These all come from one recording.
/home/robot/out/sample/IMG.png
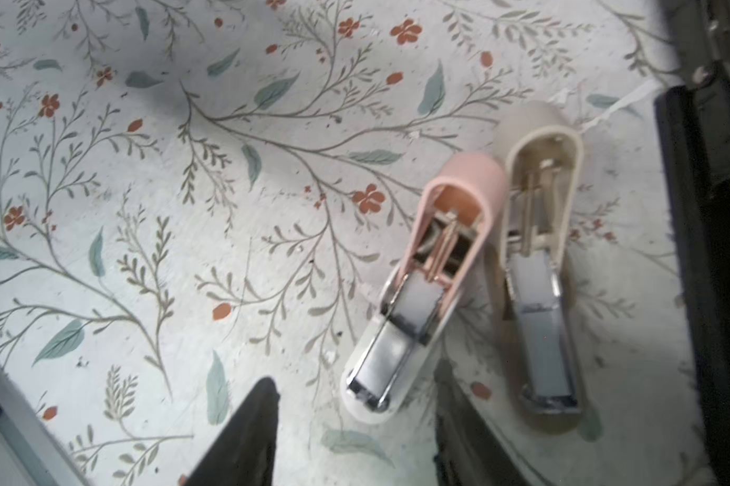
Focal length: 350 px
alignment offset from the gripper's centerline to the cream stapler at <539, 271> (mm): right by 71, then up by 3
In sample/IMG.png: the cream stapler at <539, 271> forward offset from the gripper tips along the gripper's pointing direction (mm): 45
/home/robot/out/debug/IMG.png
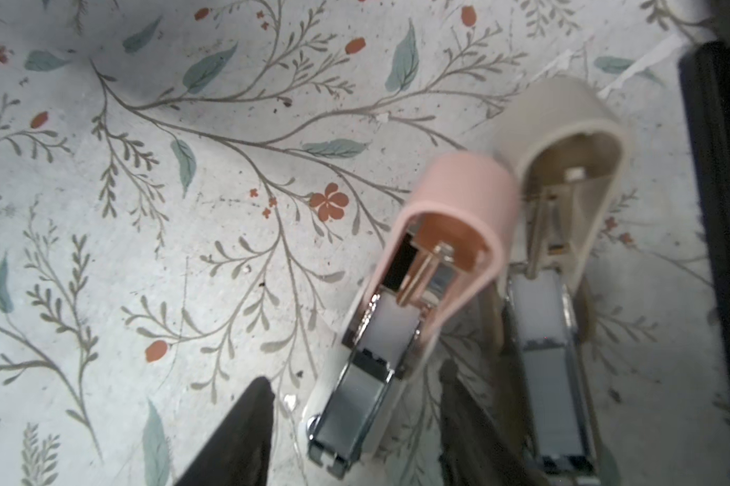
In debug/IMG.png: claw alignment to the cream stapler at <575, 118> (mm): right by 41, then up by 70
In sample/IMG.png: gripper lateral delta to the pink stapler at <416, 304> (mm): right by 26
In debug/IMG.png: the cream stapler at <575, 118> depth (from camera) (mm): 64
